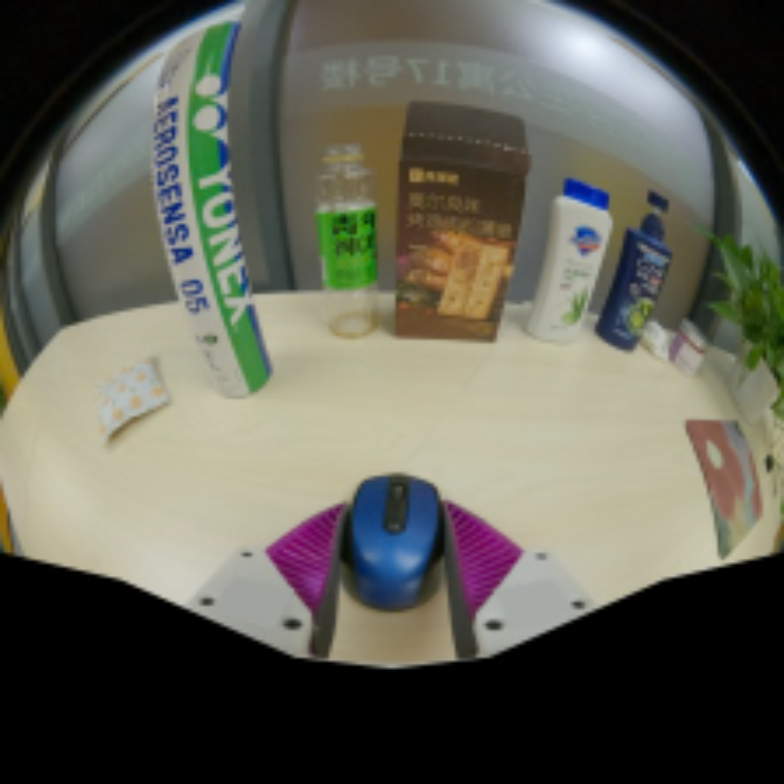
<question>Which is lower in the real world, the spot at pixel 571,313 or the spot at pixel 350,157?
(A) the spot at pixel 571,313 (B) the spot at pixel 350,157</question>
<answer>(A) the spot at pixel 571,313</answer>
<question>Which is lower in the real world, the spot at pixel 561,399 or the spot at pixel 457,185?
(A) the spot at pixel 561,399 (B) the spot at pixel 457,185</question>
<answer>(A) the spot at pixel 561,399</answer>
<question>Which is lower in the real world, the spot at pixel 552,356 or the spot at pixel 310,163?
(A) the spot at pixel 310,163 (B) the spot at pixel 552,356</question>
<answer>(B) the spot at pixel 552,356</answer>
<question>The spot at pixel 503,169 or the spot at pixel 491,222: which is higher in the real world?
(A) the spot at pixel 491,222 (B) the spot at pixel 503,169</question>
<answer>(B) the spot at pixel 503,169</answer>
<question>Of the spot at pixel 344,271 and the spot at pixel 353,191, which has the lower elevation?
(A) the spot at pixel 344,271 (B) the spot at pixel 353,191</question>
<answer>(A) the spot at pixel 344,271</answer>
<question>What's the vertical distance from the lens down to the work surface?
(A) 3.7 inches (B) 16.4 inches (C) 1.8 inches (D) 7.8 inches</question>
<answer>(D) 7.8 inches</answer>
